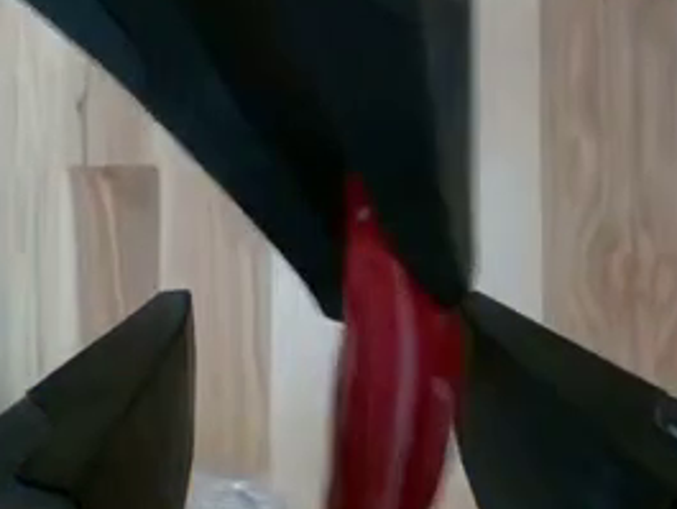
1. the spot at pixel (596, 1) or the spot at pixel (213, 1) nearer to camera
spot at pixel (213, 1)
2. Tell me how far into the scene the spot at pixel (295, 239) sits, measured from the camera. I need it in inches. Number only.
3.8
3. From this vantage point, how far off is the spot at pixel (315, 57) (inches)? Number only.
3.2
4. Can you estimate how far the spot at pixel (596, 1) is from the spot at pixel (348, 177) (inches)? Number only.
7.1
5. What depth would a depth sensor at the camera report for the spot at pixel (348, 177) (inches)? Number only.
3.9
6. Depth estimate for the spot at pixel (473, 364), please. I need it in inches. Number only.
3.8
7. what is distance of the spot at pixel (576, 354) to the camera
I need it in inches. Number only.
3.5
